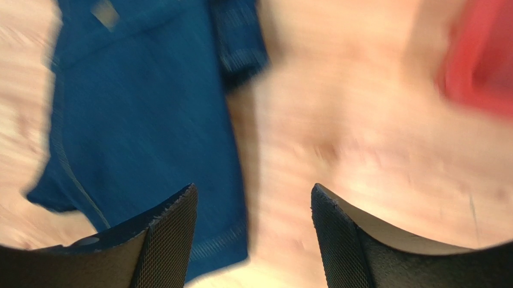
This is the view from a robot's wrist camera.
gripper nearer the navy cloth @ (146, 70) vs the red tray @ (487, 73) = navy cloth
